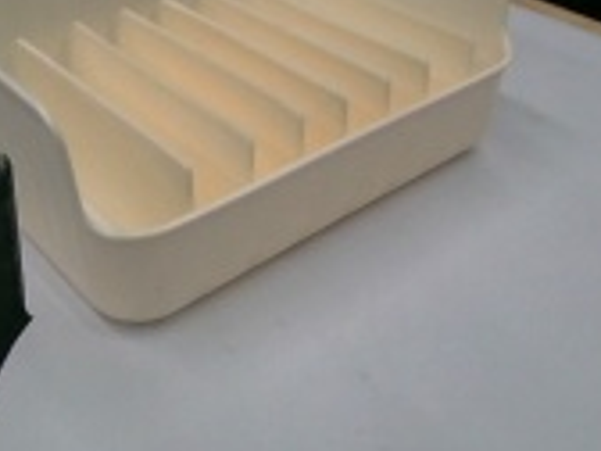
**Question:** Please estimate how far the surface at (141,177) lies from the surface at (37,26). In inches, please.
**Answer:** 4.0

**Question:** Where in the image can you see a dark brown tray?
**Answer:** Dark brown tray not visible.

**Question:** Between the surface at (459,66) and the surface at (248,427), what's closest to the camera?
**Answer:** surface at (248,427)

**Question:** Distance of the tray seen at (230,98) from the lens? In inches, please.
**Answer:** 12.1

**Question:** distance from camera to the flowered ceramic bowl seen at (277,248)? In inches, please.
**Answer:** Not in this picture.

